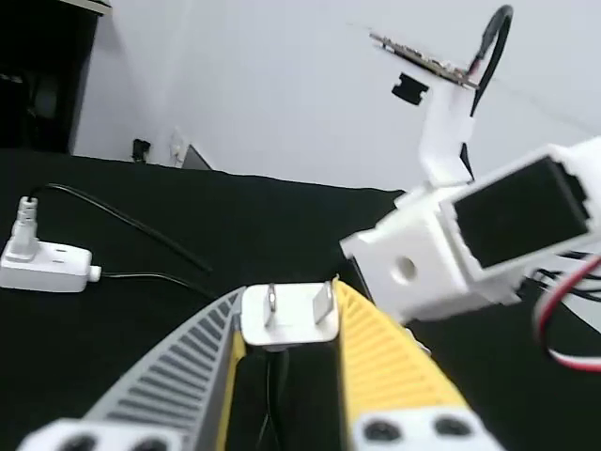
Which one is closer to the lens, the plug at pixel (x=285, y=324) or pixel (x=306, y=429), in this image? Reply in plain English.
Out of the plug at pixel (x=285, y=324) and pixel (x=306, y=429), closest to the camera is the plug at pixel (x=285, y=324).

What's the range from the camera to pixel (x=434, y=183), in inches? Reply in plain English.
The camera sees pixel (x=434, y=183) at a depth of 7.0 in.

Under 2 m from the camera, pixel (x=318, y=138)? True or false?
true

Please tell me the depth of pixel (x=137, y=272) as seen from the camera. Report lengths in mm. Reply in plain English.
From the lens, pixel (x=137, y=272) is about 326 mm away.

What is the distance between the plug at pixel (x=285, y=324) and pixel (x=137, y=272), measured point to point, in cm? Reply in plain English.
The Euclidean distance from the plug at pixel (x=285, y=324) to pixel (x=137, y=272) measures 24.9 cm.

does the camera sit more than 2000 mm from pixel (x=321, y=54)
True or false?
false

